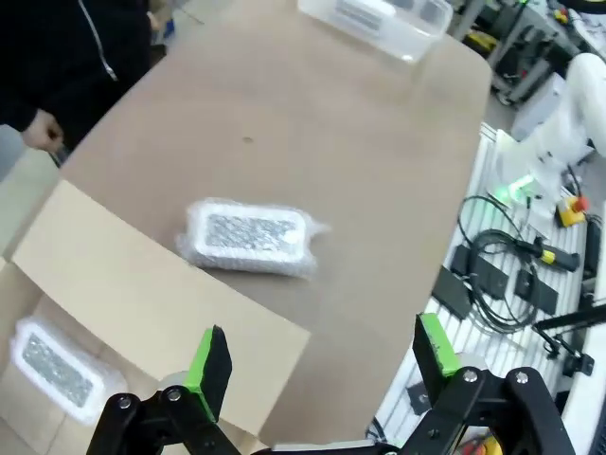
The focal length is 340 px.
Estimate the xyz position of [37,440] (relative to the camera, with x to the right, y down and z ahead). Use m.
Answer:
(-0.386, 0.307, 0.337)

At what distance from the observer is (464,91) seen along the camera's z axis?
0.781 m

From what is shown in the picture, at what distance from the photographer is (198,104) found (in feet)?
1.911

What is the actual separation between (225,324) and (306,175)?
0.320 metres

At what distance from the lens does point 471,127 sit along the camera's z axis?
0.752 metres

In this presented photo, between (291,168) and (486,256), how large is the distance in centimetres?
46.6

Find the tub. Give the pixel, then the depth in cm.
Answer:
[379,19], 62.0 cm

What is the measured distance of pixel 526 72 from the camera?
1.424 metres

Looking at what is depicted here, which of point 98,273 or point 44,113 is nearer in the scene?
point 98,273

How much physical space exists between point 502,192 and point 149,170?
29.63 inches

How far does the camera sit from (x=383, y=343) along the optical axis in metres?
0.509

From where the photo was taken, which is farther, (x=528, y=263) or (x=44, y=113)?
(x=528, y=263)

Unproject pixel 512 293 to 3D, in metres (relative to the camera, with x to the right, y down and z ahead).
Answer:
(0.492, 0.133, 0.663)

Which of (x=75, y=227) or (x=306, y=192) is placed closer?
(x=75, y=227)

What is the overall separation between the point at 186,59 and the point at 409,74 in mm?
536

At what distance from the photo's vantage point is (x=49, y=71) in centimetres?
44.9

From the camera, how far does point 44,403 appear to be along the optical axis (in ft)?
1.198

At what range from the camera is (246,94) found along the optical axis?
2.041ft
